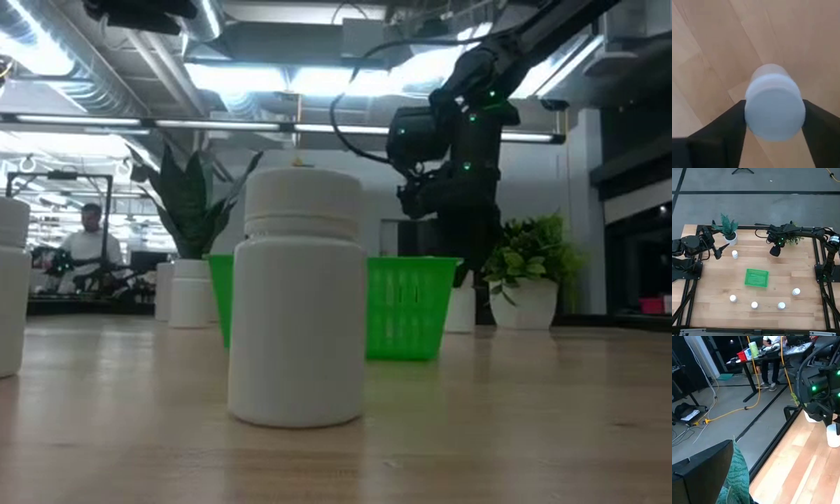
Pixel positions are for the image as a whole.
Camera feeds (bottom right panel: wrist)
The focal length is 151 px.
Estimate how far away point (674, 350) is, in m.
3.637
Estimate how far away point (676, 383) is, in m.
3.708
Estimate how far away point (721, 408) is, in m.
3.529
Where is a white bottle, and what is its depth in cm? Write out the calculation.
Position in the image: (833, 436)
Edges: (832, 423), (834, 447)
Size in pixels = sqrt((834 - 832)^2 + (447 - 423)^2) = 24 px
Real size ≈ 8.1 cm
Depth = focal length * real size / size in pixels = 151 * 8.1 / 24 = 51.0 cm
